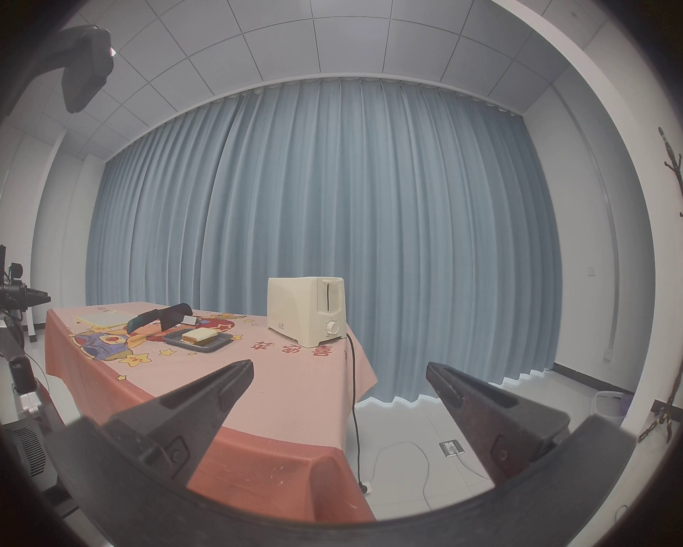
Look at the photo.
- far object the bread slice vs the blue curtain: The blue curtain.
